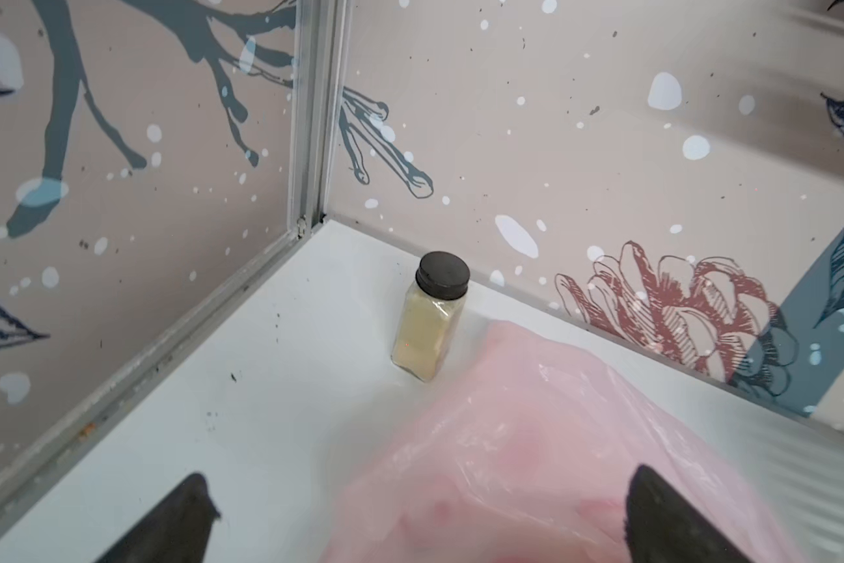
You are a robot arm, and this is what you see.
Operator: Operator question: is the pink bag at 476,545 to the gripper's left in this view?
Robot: nope
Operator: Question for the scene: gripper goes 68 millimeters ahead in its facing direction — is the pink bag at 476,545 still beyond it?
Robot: yep
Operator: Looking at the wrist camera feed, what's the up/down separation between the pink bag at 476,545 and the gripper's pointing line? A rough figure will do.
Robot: down 214 millimeters
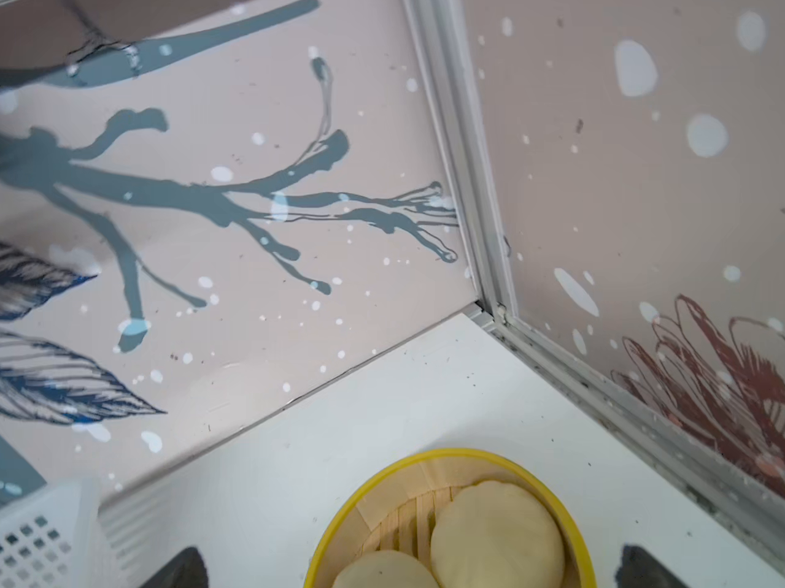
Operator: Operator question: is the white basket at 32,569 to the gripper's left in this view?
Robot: yep
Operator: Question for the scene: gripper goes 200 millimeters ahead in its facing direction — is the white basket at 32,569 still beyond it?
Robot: nope
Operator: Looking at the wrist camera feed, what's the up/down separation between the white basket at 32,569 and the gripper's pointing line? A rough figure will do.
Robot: down 213 millimeters
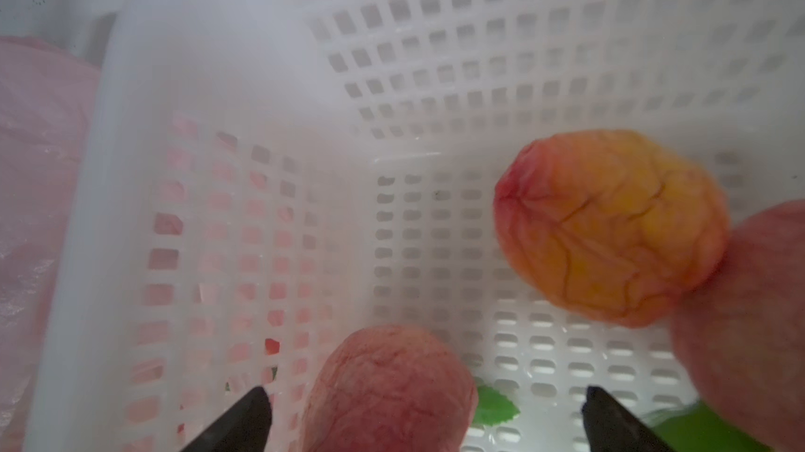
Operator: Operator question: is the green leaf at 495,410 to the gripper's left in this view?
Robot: nope
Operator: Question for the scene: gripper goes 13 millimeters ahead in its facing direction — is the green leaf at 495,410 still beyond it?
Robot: yep
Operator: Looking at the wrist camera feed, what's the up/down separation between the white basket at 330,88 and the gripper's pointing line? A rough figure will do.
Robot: up 76 millimeters
